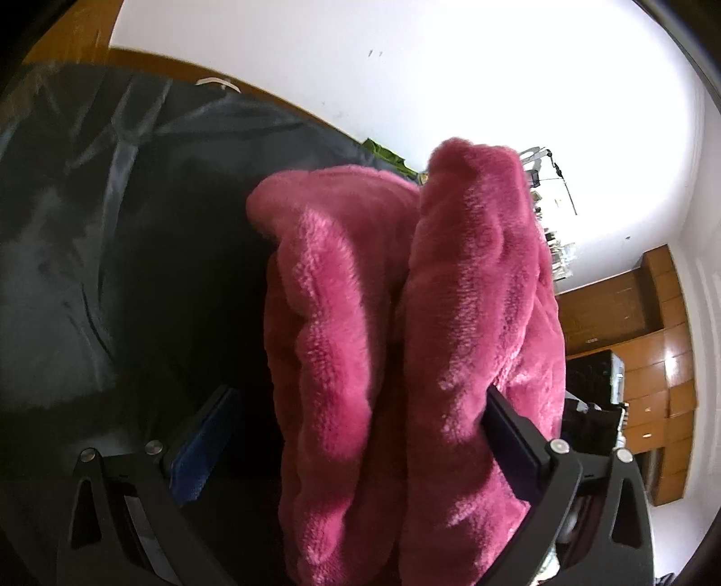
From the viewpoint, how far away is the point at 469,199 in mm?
85

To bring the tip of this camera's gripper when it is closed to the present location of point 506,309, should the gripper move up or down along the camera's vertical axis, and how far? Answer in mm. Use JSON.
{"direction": "up", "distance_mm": 32}

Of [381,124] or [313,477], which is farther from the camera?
[381,124]

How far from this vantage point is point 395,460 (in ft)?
0.298

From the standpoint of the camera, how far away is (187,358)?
0.375 ft

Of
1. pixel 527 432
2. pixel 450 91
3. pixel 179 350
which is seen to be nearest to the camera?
pixel 527 432

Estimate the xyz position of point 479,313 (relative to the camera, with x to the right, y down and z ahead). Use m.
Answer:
(0.040, 0.004, 0.086)

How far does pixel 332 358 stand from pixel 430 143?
1.610 m

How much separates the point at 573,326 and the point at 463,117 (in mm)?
2877

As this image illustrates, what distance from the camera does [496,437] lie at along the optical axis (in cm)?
8.3

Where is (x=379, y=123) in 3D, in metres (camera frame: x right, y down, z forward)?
(0.099, -0.905, 1.208)

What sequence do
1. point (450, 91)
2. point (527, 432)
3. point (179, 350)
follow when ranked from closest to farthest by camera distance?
point (527, 432), point (179, 350), point (450, 91)

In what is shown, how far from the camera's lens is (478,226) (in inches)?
3.37

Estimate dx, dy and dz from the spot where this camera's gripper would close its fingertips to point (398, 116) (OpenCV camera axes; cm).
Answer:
(19.4, -96.3, 104.2)

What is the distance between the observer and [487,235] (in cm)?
8.6

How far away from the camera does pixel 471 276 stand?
0.087 m

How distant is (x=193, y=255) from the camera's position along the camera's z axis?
0.126 meters

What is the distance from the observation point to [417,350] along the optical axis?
91 mm

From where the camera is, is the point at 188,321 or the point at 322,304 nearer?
the point at 322,304

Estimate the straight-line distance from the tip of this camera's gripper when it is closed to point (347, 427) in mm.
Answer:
49

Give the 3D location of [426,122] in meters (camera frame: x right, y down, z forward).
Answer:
(0.348, -0.930, 1.203)

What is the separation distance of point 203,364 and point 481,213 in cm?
13.8

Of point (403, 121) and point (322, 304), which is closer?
point (322, 304)

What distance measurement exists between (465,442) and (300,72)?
4.316 ft

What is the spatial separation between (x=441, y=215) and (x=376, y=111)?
1.375m

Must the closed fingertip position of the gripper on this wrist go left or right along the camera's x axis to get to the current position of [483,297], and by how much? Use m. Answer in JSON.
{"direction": "right", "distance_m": 0.042}
